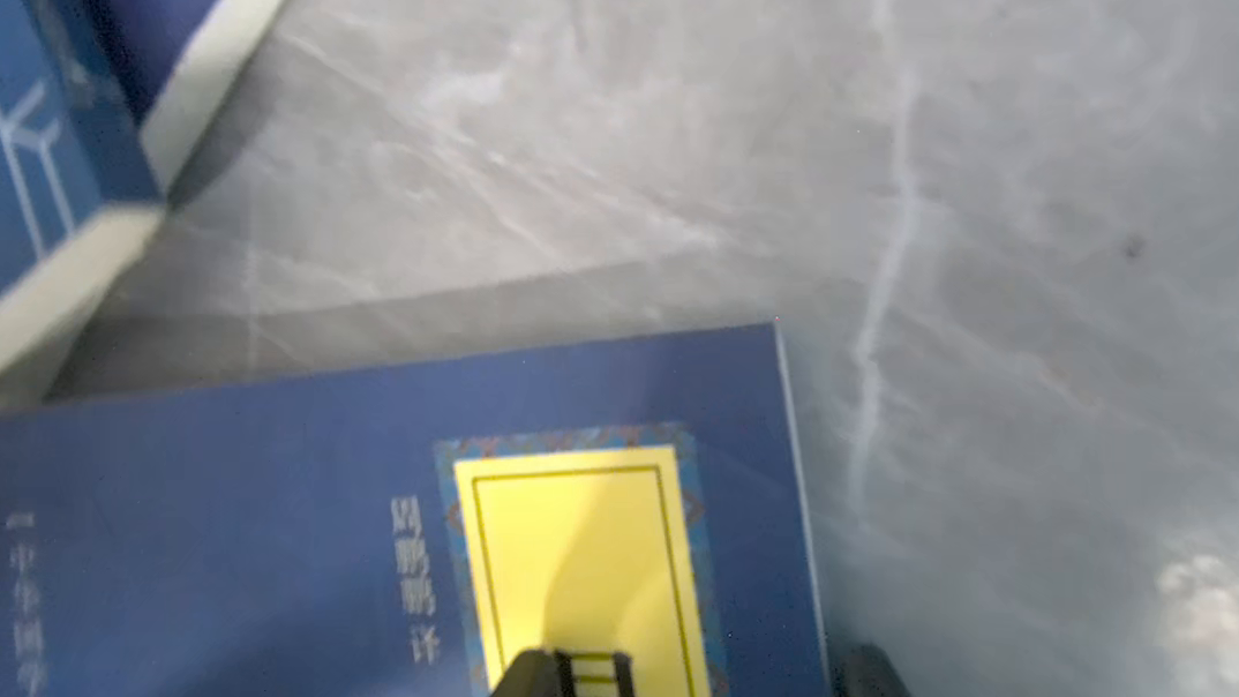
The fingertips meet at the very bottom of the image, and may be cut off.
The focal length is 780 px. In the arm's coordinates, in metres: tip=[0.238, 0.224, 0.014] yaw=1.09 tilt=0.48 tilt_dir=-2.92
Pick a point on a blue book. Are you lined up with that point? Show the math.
Blue book: pixel (247, 582)
Where the gripper would land: (684, 691)
Gap right in the image ≈ -0.061 m
Gap up in the image ≈ 0.007 m
Image right, in the arm's axes = (cos(yaw), sin(yaw)) = (cos(1.09), sin(1.09)) = (0.462, 0.887)
Image up, in the arm's axes = (-sin(yaw), cos(yaw)) = (-0.887, 0.462)
Move = gap right * image right + gap up * image up = -0.061 * (0.462, 0.887) + 0.007 * (-0.887, 0.462) = (-0.034, -0.051) m
Goal = tip + move = (0.238, 0.224) + (-0.034, -0.051) = (0.204, 0.173) m
Distance to move = sqrt((-0.034)^2 + (-0.051)^2) = 0.061 m
Lined up (within 0.02 m)? 0.061 >= 0.02, so no
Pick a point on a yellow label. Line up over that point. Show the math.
Yellow label: pixel (577, 534)
Where the gripper would land: (684, 691)
Gap right in the image ≈ -0.013 m
Gap up in the image ≈ 0.018 m
Image right, in the arm's axes = (cos(yaw), sin(yaw)) = (cos(1.09), sin(1.09)) = (0.462, 0.887)
Image up, in the arm's axes = (-sin(yaw), cos(yaw)) = (-0.887, 0.462)
Move = gap right * image right + gap up * image up = -0.013 * (0.462, 0.887) + 0.018 * (-0.887, 0.462) = (-0.022, -0.003) m
Goal = tip + move = (0.238, 0.224) + (-0.022, -0.003) = (0.216, 0.221) m
Distance to move = sqrt((-0.022)^2 + (-0.003)^2) = 0.022 m
Already lined up (within 0.02 m)? 0.022 >= 0.02, so no
